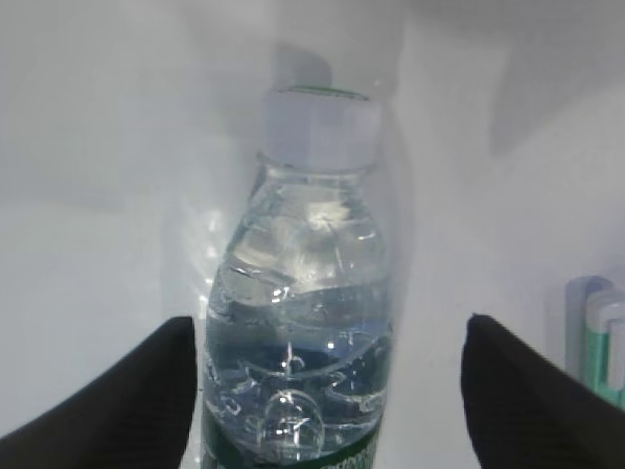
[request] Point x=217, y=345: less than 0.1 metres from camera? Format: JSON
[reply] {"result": false}
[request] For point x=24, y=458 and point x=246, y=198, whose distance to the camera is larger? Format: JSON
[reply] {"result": "point x=246, y=198"}
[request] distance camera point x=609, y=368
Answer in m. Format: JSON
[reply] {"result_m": 0.19}
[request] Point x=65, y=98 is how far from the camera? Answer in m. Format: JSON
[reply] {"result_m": 0.17}
